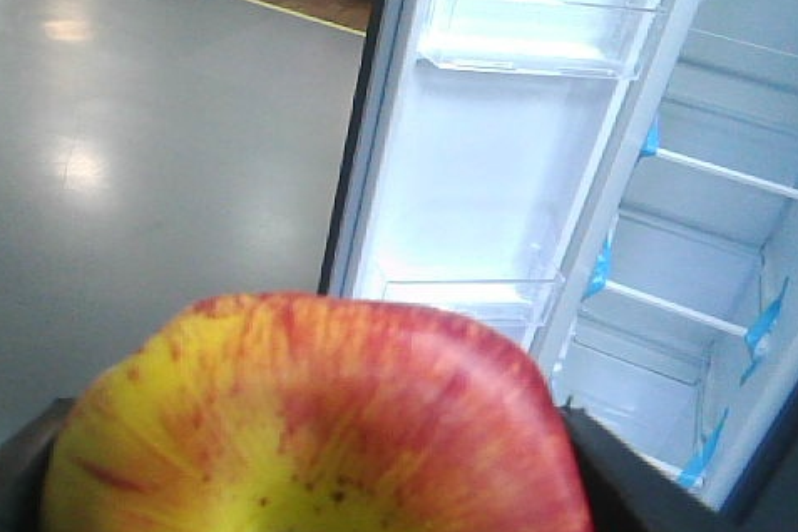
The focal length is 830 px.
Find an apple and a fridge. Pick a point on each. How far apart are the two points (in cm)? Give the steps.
Apple: at (317, 491), depth ≈ 9.0 cm
Fridge: at (603, 153), depth ≈ 112.0 cm
Offset in the image plane ≈ 41.3 cm
Depth offset = 112.0 - 9.0 = 103.0 cm
Straight-line distance = sqrt(offset in the image plane^2 + depth offset^2) = sqrt(41.3^2 + 103.0^2) = 111.0 cm
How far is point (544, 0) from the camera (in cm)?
97.7
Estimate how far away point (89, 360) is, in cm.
201.5
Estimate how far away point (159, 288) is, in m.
2.296
